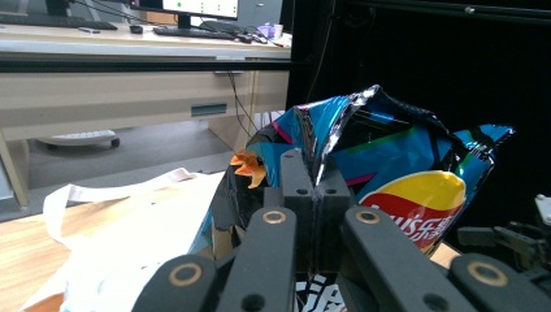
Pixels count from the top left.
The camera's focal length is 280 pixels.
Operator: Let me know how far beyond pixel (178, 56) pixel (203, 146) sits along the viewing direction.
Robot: 0.73 metres
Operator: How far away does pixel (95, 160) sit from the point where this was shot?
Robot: 1.66 metres
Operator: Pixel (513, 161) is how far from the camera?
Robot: 0.98 metres
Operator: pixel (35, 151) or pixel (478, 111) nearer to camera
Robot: pixel (478, 111)
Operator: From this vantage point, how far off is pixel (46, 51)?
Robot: 1.01 metres
